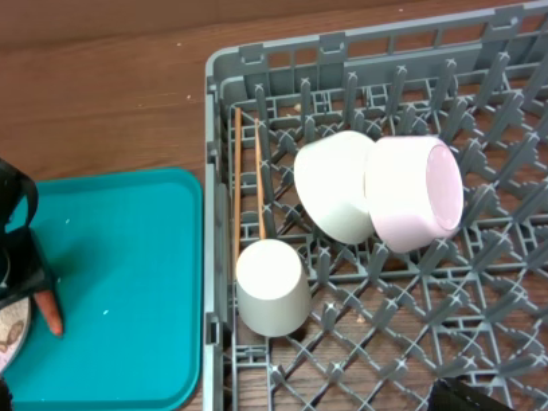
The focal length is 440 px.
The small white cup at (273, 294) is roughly 0.063 m across.
